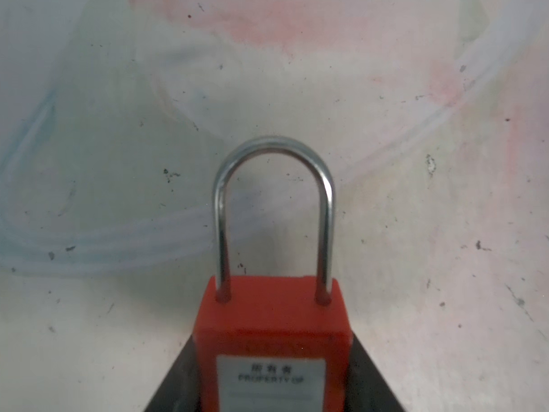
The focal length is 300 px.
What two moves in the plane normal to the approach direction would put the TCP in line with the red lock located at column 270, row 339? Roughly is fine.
0 cm to the right and 2 cm up
